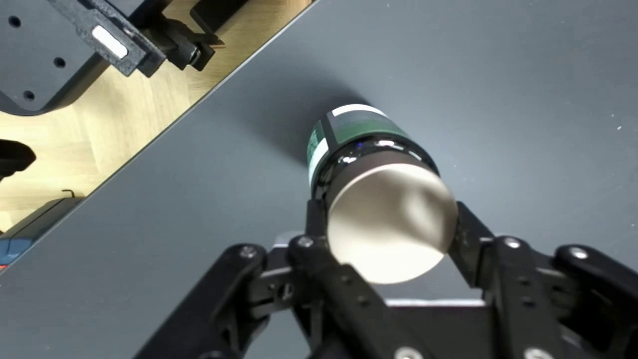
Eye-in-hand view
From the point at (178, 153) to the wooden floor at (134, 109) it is 0.85 m.
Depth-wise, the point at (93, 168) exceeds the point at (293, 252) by 0.92 m.
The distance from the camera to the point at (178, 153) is 0.26 m.
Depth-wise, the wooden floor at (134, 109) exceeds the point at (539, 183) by 0.70 m.
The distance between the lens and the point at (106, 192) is 0.27 m.
